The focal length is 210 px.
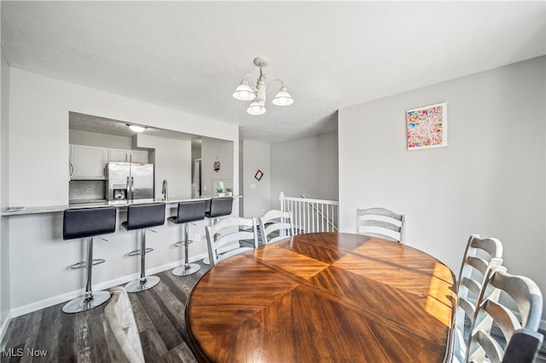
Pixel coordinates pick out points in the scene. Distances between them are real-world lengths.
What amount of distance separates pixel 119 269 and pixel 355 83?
12.1ft

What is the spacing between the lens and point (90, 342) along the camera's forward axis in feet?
5.59

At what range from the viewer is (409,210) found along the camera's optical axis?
2.65 meters

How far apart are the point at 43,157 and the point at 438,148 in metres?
4.38

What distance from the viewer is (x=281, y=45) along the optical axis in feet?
5.73

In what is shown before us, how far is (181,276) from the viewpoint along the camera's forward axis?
283cm

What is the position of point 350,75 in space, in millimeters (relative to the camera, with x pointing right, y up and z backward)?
(834, 1148, -2264)

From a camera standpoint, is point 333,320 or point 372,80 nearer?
point 333,320

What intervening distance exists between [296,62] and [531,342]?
2163 millimetres

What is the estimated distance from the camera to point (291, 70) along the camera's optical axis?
2.12 metres

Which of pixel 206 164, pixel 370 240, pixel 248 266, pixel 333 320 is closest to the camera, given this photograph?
pixel 333 320

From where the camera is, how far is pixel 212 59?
194cm

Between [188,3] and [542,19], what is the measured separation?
2500 millimetres

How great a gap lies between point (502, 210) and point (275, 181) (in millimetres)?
4664

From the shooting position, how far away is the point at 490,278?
817 mm

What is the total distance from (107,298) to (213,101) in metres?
2.66

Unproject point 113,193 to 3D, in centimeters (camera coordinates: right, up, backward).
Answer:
(-332, -24, -435)

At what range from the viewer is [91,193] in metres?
4.53

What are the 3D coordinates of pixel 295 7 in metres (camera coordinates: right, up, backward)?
(0.15, 1.15, -1.38)

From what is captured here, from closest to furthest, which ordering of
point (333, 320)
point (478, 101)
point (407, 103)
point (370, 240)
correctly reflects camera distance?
1. point (333, 320)
2. point (370, 240)
3. point (478, 101)
4. point (407, 103)

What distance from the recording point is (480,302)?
0.86 metres

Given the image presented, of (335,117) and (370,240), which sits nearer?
(370,240)

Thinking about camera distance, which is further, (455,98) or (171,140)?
(171,140)
